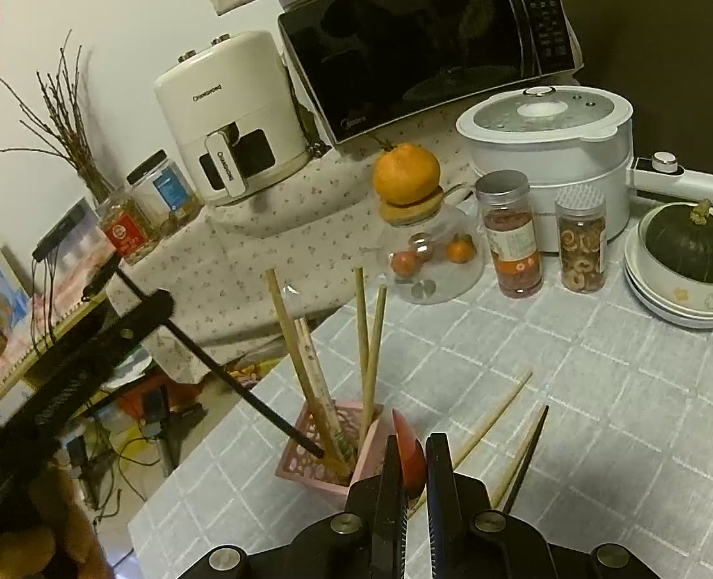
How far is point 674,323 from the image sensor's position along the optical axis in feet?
1.019

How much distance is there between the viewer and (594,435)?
28.3cm

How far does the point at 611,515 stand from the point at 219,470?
436 mm

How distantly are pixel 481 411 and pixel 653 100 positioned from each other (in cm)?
70.8

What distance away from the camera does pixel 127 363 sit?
2.652 feet

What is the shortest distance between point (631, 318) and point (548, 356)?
0.109m

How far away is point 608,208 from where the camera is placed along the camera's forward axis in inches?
15.69

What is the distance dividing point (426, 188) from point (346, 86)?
242mm

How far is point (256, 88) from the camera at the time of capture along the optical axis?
595 millimetres

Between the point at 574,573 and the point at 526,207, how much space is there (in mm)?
374

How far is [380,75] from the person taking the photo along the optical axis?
1.760 ft

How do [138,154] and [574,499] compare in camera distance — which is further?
[138,154]

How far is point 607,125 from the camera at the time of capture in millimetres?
339

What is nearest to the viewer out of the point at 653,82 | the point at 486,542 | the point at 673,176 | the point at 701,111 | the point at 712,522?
the point at 486,542

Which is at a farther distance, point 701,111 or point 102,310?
point 102,310

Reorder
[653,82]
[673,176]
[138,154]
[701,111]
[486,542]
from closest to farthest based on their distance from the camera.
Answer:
[486,542] → [673,176] → [701,111] → [653,82] → [138,154]

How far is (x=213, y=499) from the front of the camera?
40.7cm

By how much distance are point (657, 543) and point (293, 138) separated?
0.748m

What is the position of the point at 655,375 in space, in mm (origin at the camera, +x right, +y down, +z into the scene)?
(285, 74, 292)

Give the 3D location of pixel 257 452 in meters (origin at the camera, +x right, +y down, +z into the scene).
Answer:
(-0.124, 0.189, 0.435)

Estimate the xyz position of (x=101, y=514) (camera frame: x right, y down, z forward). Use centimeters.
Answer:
(-78.4, 60.1, 83.7)

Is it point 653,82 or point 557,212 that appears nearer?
point 557,212

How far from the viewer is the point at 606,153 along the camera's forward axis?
14.08 inches
